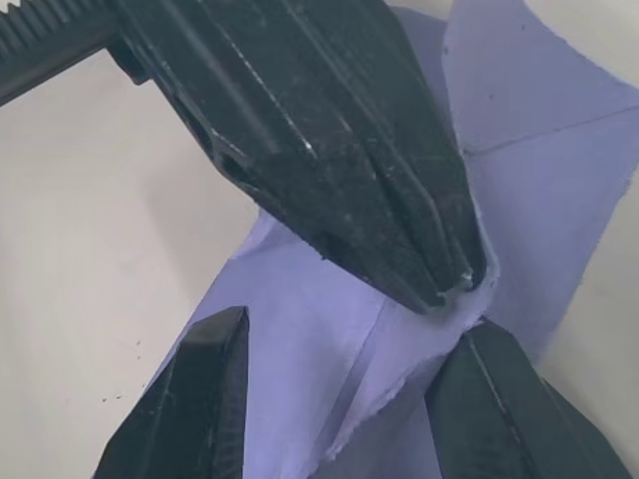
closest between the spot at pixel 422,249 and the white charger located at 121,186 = no white charger in view
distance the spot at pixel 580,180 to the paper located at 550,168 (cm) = 0.5
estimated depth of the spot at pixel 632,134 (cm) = 10.4
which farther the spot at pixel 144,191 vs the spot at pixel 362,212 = spot at pixel 144,191
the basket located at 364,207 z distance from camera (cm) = not in view
